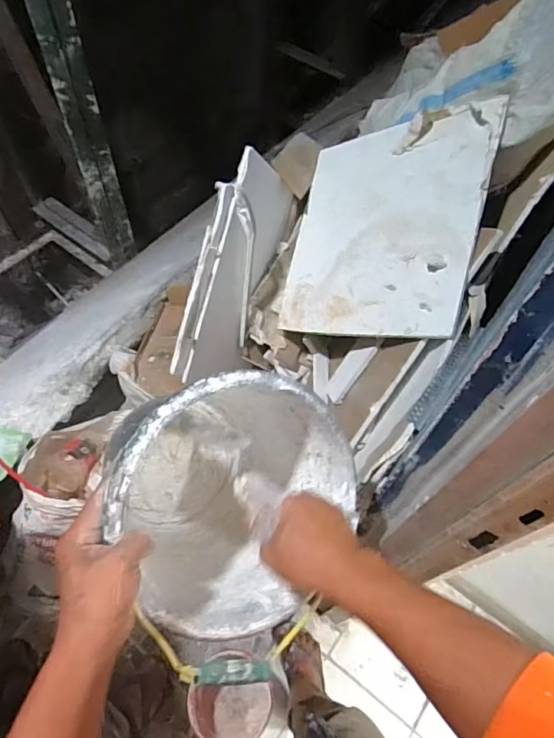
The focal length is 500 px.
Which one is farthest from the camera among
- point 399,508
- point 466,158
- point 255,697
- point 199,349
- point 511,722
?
point 255,697

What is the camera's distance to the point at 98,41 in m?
2.254

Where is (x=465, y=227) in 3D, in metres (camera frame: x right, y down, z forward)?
(0.303, -0.227, 0.803)

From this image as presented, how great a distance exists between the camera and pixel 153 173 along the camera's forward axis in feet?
8.792

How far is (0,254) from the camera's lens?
1996mm

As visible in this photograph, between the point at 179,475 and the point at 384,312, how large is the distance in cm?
43.7

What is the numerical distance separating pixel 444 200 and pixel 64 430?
839 millimetres

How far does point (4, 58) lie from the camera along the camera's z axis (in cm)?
159.9

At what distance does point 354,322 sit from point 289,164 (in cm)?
41.0

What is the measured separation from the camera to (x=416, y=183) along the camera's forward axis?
0.876 meters

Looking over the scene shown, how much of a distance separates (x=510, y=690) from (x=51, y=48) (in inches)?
61.26

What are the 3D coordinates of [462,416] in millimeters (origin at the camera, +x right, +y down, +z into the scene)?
(159, 41, 429)

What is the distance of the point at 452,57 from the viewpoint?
35.54 inches

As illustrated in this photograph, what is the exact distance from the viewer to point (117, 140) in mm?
2490

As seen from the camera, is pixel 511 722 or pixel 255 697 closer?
pixel 511 722

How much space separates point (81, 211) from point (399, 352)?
5.740 feet

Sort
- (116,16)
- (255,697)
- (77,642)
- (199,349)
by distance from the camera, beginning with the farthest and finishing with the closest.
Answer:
(116,16) > (255,697) > (199,349) > (77,642)

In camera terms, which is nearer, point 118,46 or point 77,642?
point 77,642

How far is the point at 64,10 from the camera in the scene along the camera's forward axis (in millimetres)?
1226

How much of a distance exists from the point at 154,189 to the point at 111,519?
2598 millimetres

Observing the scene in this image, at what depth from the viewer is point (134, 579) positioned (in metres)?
0.405

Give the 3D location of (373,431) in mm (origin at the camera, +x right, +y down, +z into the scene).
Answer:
(167, 108, 866)
